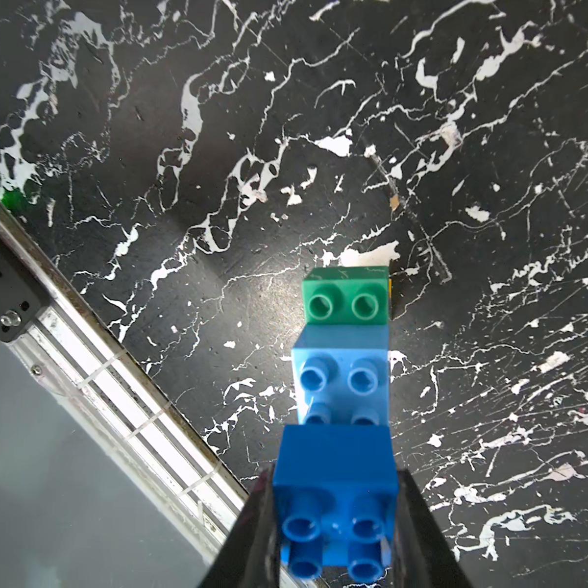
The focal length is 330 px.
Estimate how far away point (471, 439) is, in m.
0.261
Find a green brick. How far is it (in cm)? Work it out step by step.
Pixel: (345, 295)
Opposite edges: (303, 296), (388, 295)
Apparent span = √((388 - 303)² + (296 - 295)²) = 85 px
Real span ≈ 3.1 cm
Distance = focal length · real span / apparent span = 330 · 3.1 / 85 = 12.0 cm
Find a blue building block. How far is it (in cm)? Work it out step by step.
Pixel: (339, 354)
Opposite edges: (294, 374), (388, 375)
Apparent span = √((388 - 294)² + (375 - 374)²) = 94 px
Real span ≈ 3.1 cm
Distance = focal length · real span / apparent span = 330 · 3.1 / 94 = 10.9 cm
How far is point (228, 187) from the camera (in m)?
0.230
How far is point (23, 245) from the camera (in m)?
0.272
